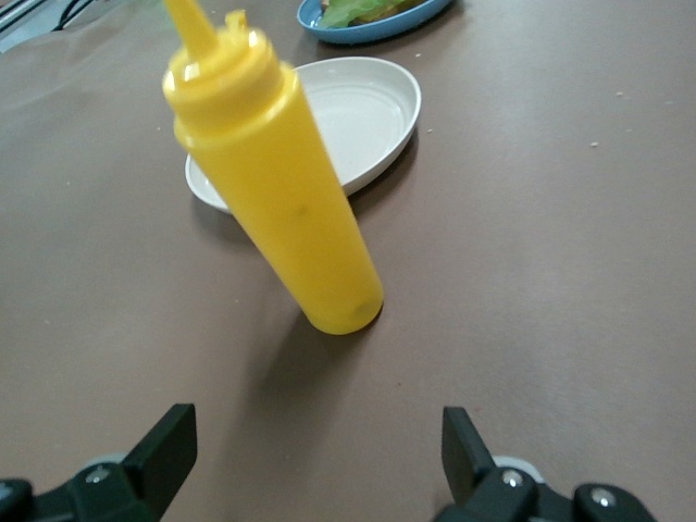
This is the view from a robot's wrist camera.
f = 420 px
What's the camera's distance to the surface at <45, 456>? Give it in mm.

236 millimetres from the camera.

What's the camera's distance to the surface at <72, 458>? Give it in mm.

230 millimetres from the camera.

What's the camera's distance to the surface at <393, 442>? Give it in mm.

188 millimetres from the camera.

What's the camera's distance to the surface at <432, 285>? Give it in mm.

237 millimetres from the camera.

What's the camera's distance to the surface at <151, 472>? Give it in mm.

116 millimetres from the camera.

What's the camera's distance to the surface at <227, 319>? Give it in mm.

263 millimetres from the camera.

